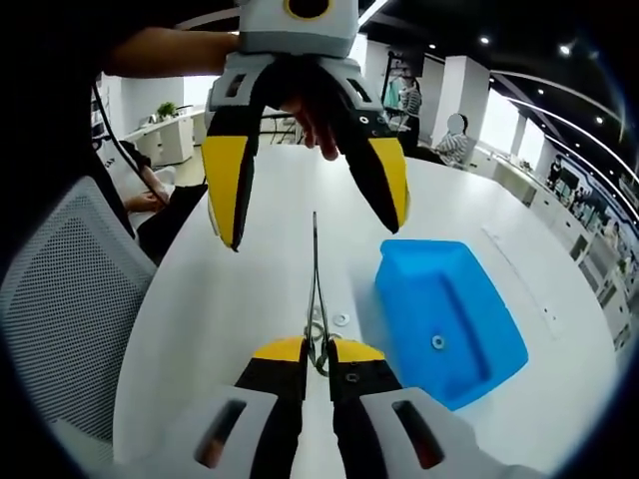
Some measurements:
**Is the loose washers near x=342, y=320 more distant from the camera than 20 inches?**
No

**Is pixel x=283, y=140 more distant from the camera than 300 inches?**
No

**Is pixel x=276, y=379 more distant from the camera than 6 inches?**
No

